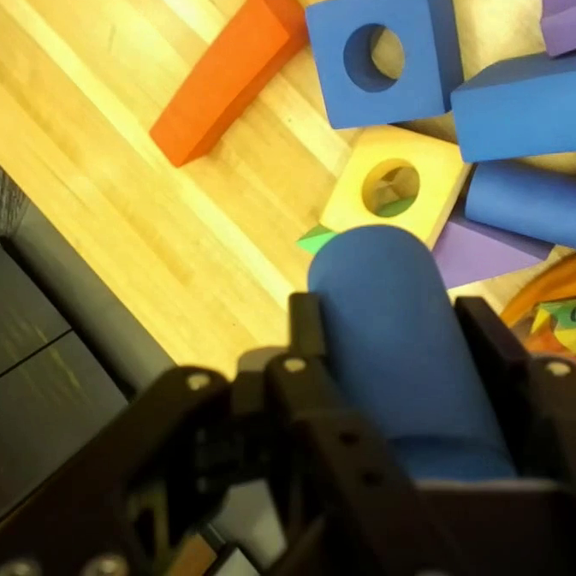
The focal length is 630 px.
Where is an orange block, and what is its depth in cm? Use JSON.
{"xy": [260, 42], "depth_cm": 39.7}
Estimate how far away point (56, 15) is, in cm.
53.4
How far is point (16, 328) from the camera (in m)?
2.342
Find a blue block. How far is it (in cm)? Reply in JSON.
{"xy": [404, 5], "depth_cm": 33.7}
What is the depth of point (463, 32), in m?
0.361
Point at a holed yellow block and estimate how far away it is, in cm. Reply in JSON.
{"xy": [393, 149], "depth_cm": 38.7}
